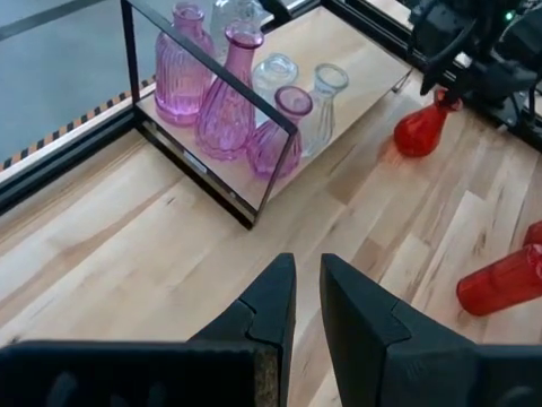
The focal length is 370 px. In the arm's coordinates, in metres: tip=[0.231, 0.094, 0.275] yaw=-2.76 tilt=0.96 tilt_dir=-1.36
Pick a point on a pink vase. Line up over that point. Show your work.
Pink vase: pixel (294, 103)
Going straight down, the gripper lands at: (217, 392)
Error right in the image ≈ 0.033 m
Error up in the image ≈ 0.223 m
Image right, in the arm's axes = (cos(yaw), sin(yaw)) = (cos(-2.76), sin(-2.76)) = (-0.928, -0.372)
Image up, in the arm's axes = (-sin(yaw), cos(yaw)) = (0.372, -0.928)
Move = error right × image right + error up × image up = 0.033 × (-0.928, -0.372) + 0.223 × (0.372, -0.928) = (0.052, -0.219) m
Target = tip + move = (0.231, 0.094) + (0.052, -0.219) = (0.283, -0.125) m
Distance to move = √(0.052² + (-0.219)²) = 0.225 m
Lined up already (within 0.02 m)? 0.225 ≥ 0.02, so no
